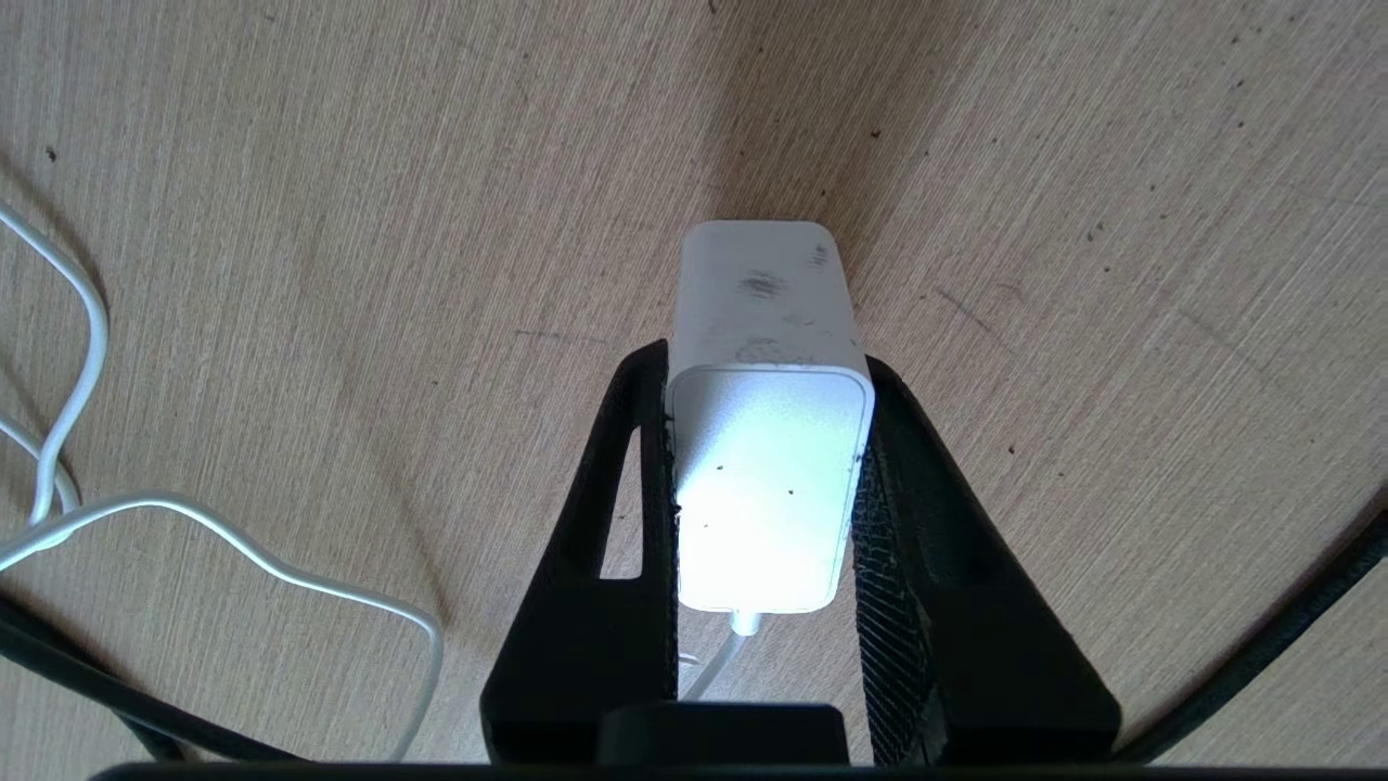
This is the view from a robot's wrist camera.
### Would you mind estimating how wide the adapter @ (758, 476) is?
Approximately 1.2in.

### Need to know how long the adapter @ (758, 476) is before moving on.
Approximately 2.8in.

